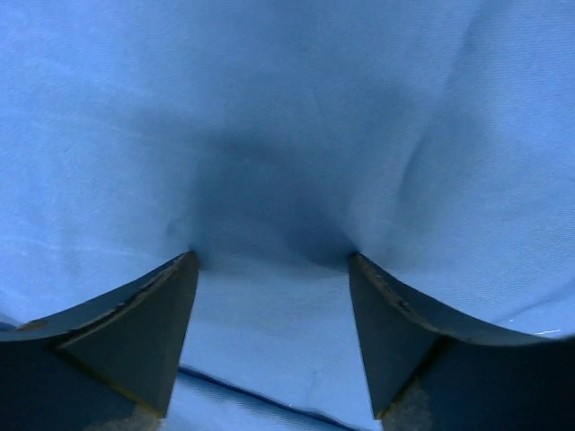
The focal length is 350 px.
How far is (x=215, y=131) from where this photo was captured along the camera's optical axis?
0.382 ft

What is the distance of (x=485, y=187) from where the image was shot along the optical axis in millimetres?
124

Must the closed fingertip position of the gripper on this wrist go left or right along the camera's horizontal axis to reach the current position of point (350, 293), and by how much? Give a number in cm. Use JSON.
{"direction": "right", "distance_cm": 3.2}

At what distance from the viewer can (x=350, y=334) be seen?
0.558 feet

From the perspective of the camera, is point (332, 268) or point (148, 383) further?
point (332, 268)

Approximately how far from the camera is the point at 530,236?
0.135 m

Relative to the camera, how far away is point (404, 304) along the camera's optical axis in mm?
89

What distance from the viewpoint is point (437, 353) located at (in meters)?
0.062

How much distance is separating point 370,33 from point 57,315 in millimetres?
109

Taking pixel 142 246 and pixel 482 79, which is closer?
pixel 482 79

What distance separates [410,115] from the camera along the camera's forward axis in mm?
111

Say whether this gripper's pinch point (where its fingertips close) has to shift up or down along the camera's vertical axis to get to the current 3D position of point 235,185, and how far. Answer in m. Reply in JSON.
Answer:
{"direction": "up", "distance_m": 0.029}

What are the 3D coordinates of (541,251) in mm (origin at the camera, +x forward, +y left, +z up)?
(139, -102, -13)

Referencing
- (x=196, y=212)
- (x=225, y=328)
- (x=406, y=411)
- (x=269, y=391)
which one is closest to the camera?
(x=406, y=411)

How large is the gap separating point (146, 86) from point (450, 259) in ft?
0.422

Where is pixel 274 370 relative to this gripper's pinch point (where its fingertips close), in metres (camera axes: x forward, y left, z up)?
(0.039, 0.001, -0.064)

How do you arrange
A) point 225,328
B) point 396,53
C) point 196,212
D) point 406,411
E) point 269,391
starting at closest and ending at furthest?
point 406,411 < point 396,53 < point 196,212 < point 225,328 < point 269,391

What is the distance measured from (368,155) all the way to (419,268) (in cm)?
5.7

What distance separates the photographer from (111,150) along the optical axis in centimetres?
12.2

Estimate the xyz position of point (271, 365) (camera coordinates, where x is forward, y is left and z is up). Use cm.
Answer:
(18.7, 0.7, -7.8)

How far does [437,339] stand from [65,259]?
15.0cm

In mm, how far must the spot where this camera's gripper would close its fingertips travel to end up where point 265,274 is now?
7

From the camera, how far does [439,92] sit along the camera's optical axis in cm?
10.6

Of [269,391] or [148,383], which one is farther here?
[269,391]

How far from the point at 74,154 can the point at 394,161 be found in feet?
0.366

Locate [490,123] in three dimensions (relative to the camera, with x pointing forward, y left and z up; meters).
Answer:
(0.111, -0.065, 0.031)
